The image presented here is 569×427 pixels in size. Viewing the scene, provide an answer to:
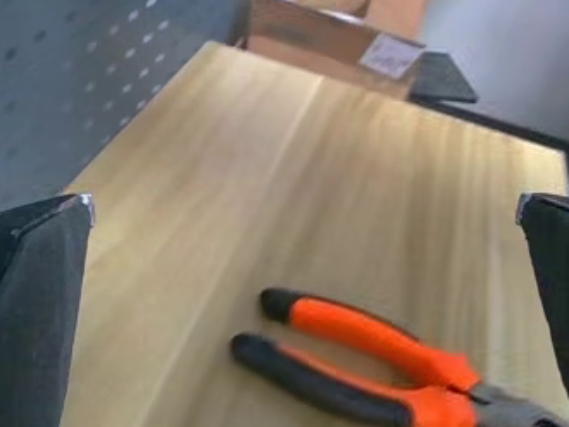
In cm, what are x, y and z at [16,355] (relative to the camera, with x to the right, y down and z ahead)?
(-2.9, 1.5, 7.2)

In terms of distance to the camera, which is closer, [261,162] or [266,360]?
[266,360]

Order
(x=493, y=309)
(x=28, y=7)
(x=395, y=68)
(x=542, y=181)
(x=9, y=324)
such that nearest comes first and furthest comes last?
1. (x=9, y=324)
2. (x=28, y=7)
3. (x=493, y=309)
4. (x=542, y=181)
5. (x=395, y=68)

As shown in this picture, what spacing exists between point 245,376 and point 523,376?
13.9 cm

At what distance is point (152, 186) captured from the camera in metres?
0.398

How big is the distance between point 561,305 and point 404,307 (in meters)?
0.273

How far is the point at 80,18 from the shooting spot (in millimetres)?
329

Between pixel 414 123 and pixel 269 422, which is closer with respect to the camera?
pixel 269 422

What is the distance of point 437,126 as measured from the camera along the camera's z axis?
1.706 feet

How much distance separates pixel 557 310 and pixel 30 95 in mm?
268

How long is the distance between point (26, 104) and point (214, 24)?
27.6cm

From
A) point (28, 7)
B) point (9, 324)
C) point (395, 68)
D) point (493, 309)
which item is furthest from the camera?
point (395, 68)

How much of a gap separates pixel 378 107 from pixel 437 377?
263 millimetres

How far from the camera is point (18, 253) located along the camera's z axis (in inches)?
2.97

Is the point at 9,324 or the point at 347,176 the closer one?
the point at 9,324

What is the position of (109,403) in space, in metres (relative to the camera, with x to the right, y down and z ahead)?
(-0.074, 0.080, 0.288)

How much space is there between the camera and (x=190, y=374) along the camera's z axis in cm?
30.8

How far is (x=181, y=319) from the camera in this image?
33.0 centimetres

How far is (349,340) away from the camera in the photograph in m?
0.326

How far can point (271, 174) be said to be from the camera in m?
0.431

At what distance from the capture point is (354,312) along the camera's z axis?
331 millimetres

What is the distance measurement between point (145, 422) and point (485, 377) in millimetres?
164

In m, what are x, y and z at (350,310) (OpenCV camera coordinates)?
(0.031, 0.046, 0.330)
